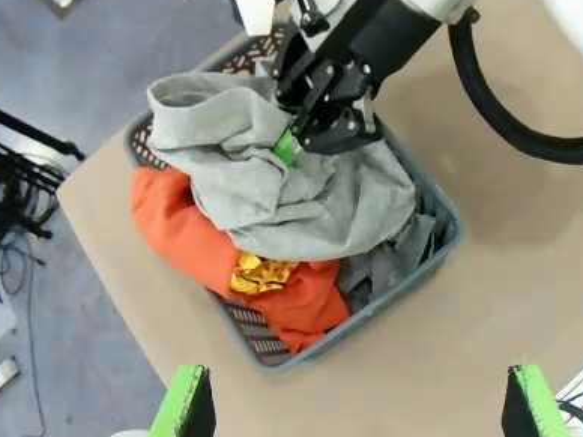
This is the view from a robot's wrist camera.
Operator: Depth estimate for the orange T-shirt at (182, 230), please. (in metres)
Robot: The camera is 0.460 m from the orange T-shirt at (182, 230).
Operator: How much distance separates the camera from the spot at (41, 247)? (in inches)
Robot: Maybe 70.1 in.
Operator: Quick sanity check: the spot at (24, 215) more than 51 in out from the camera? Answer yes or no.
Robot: Yes
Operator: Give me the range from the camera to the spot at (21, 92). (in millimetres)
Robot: Looks like 1977 mm.
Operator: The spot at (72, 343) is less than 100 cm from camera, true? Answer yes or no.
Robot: No
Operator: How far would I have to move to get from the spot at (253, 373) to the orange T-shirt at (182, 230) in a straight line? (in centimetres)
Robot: Around 21.4 cm, point to point.
